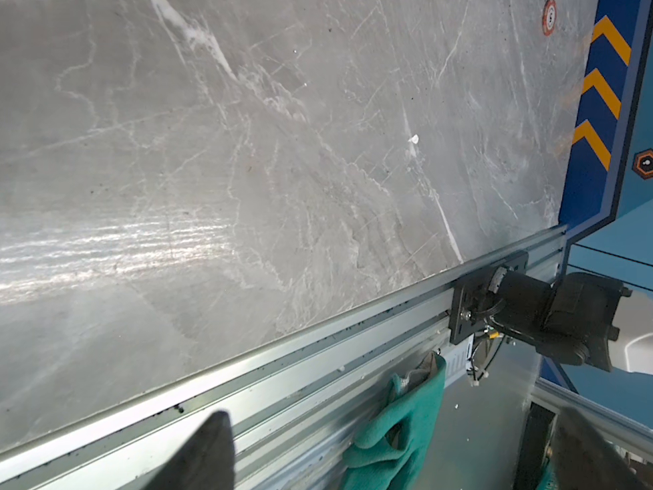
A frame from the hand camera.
### i need the depth for the surface at column 56, row 416
In cm, please. Leave out the unit.
21.9

### I'm trying to tell which is farther from the camera, the surface at column 275, row 61 or the point seen at column 396, row 445.
point seen at column 396, row 445

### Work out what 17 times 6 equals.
17 times 6 equals 102.

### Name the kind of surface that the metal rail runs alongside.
A grey, marble-patterned surface

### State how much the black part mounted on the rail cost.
The photo can't show what that part cost, so I can't tell.

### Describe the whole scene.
A grey surface with white marble-like veins fills much of the view, bordered by silver metal rails. A black mechanical part is mounted on the rails, with a crumpled green item nearby. Blue areas with yellow-orange chevrons are visible on the right, and dark blurry shapes show at the bottom edge.

